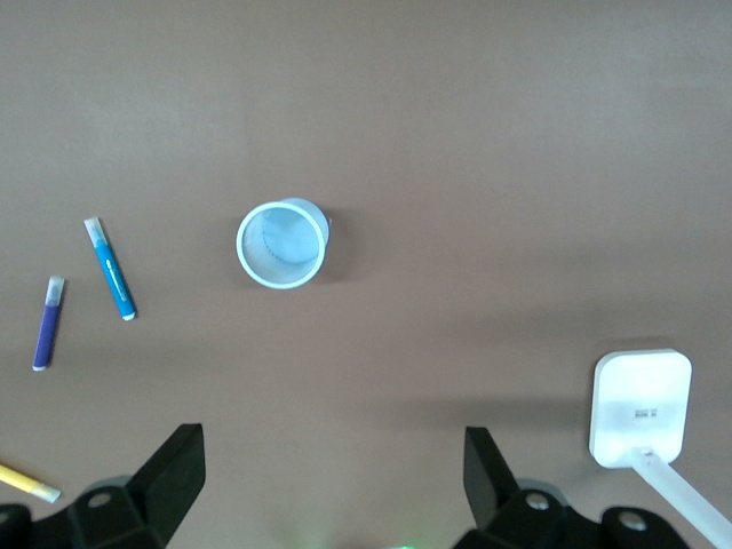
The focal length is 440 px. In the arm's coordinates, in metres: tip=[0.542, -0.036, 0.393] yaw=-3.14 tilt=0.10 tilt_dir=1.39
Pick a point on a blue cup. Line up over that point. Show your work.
Blue cup: at (245, 245)
Going straight down, the gripper lands at: (362, 256)
Offset right in the picture: about -0.121 m
Offset up in the picture: about 0.028 m
Picture right, in the arm's axes = (cos(yaw), sin(yaw)) = (cos(-3.14), sin(-3.14)) = (-1.000, -0.002)
Picture up, in the arm's axes = (-sin(yaw), cos(yaw)) = (0.002, -1.000)
Move = offset right * picture right + offset up * picture up = -0.121 * (-1.000, -0.002) + 0.028 * (0.002, -1.000) = (0.121, -0.028) m
Goal = tip + move = (0.542, -0.036) + (0.121, -0.028) = (0.663, -0.064) m
Distance to move = sqrt(0.121^2 + (-0.028)^2) = 0.124 m
Lined up to begin with (within 0.02 m)? 0.124 >= 0.02, so no
